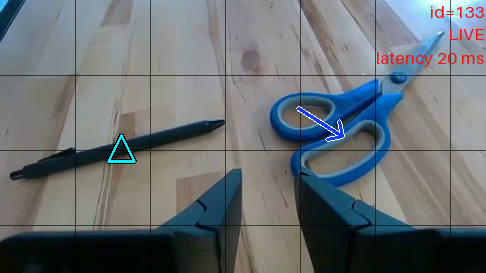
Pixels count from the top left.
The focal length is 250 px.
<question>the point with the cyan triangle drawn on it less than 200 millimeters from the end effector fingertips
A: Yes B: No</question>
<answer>A</answer>
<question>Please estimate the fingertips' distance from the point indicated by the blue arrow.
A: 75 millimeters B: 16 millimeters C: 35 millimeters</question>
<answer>A</answer>
